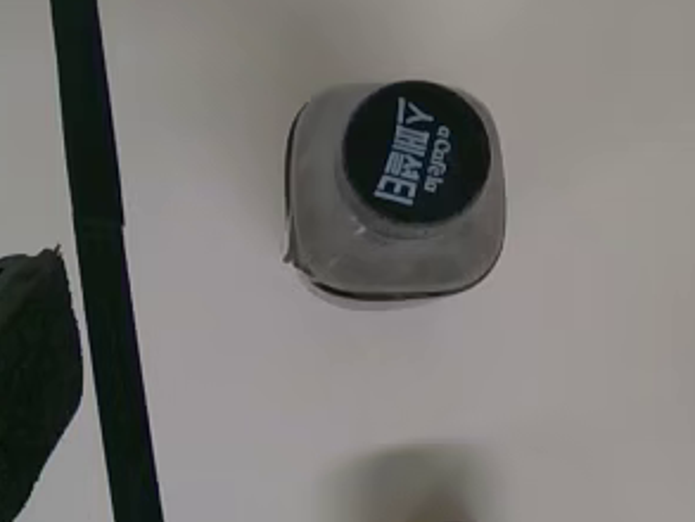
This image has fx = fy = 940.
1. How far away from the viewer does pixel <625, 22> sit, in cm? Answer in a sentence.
Seen from the camera, pixel <625, 22> lies at a depth of 41.7 centimeters.
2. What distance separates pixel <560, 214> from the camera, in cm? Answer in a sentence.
Pixel <560, 214> has a depth from the camera of 40.6 centimeters.
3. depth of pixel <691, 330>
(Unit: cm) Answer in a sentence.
From where the picture was taken, pixel <691, 330> is about 40.4 centimeters away.
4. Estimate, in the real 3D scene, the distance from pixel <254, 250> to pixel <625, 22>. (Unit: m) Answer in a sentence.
Between pixel <254, 250> and pixel <625, 22>, the distance is 0.198 meters.
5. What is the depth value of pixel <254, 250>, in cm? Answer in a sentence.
The estimated depth of pixel <254, 250> from the camera is 39.8 centimeters.
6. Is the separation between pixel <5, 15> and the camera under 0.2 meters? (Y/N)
N
